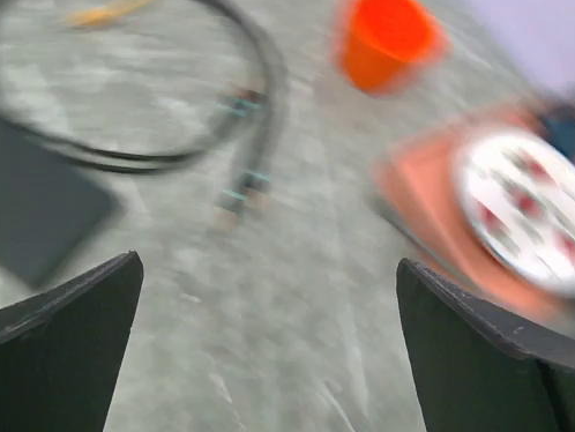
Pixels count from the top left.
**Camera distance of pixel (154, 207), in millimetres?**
408 mm

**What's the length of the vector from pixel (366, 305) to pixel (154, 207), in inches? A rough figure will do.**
9 in

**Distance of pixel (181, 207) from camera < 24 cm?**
no

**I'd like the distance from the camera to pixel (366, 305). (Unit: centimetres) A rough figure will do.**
43 cm

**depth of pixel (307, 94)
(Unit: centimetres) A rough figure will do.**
52 cm

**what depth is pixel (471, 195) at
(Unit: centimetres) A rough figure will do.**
48 cm

